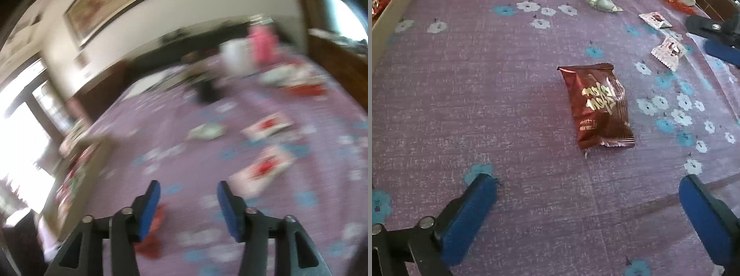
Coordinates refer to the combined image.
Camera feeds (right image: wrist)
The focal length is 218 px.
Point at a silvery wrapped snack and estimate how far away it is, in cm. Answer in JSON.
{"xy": [601, 2], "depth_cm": 26.1}
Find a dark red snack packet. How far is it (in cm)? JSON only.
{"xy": [598, 107], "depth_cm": 14.8}
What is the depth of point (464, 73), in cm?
14.0
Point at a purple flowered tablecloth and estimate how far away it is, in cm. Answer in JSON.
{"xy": [500, 100], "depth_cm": 14.1}
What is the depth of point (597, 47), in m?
0.217
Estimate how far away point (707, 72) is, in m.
0.301
